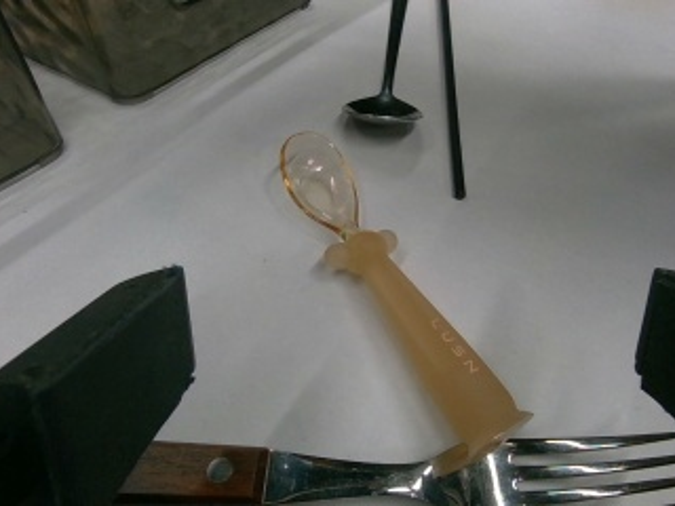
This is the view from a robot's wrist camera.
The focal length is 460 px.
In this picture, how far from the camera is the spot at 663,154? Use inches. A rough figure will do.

~9 inches.

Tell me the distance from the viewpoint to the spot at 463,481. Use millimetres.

~113 millimetres.

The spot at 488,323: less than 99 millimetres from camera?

No.

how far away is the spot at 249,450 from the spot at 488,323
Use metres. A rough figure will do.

~0.08 metres.

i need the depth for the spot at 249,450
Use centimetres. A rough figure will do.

~11 centimetres.

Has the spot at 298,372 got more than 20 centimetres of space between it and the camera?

No.

